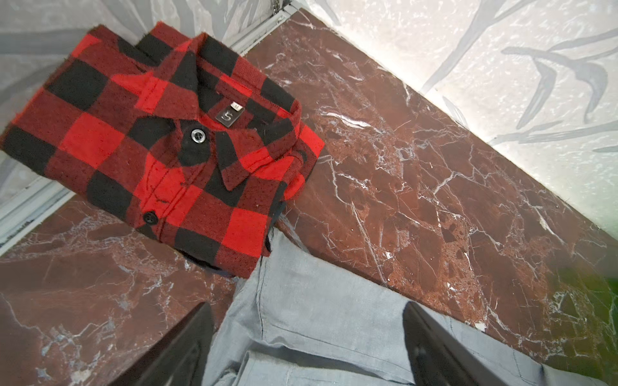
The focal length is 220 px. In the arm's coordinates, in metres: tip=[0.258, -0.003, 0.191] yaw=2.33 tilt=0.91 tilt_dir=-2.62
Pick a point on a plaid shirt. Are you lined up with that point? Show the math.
Plaid shirt: at (106, 130)
Going straight down, the gripper lands at: (262, 302)
Offset right in the image ≈ -0.159 m
Offset up in the image ≈ 0.137 m
Image right, in the arm's axes = (cos(yaw), sin(yaw)) = (cos(2.33), sin(2.33)) = (-0.688, 0.725)
Image up, in the arm's axes = (-sin(yaw), cos(yaw)) = (-0.725, -0.688)
Move = offset right × image right + offset up × image up = -0.159 × (-0.688, 0.725) + 0.137 × (-0.725, -0.688) = (0.010, -0.210) m
New position = tip + move = (0.258, -0.003) + (0.010, -0.210) = (0.268, -0.213) m
Length of the move = √(0.010² + (-0.210)²) = 0.210 m
Lined up (within 0.02 m)? 0.210 ≥ 0.02, so no
